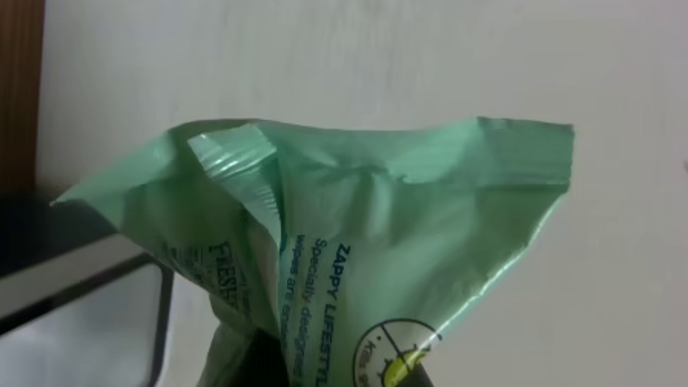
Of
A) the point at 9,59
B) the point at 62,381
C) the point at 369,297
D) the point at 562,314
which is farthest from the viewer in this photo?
the point at 562,314

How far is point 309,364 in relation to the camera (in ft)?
0.244

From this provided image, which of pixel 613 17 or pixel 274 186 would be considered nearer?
pixel 274 186

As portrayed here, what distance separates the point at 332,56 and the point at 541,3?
89 millimetres

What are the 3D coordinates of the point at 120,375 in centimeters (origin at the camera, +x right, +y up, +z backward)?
(-7.9, -6.5, -17.7)

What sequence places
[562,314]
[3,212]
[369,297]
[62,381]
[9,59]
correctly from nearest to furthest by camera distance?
1. [369,297]
2. [62,381]
3. [3,212]
4. [9,59]
5. [562,314]

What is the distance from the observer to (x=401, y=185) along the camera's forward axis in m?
0.089

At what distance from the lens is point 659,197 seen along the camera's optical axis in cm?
22.7

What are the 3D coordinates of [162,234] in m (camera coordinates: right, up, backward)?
(-0.035, -0.008, -0.094)

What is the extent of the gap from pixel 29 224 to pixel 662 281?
26.6 cm

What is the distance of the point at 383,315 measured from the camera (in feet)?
0.249

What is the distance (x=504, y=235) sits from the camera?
0.281ft

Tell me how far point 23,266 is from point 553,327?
0.227 m

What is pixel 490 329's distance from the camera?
252mm

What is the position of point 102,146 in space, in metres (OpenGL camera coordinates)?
(-0.115, 0.022, -0.231)

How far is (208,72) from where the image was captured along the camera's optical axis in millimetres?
219

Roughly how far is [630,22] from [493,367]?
0.172 m

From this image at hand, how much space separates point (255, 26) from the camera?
0.212 metres

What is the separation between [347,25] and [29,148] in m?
0.159

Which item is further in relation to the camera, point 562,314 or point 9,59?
point 562,314

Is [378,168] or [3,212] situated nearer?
[378,168]

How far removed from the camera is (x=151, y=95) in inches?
8.79

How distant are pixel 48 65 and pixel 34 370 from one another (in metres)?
0.144
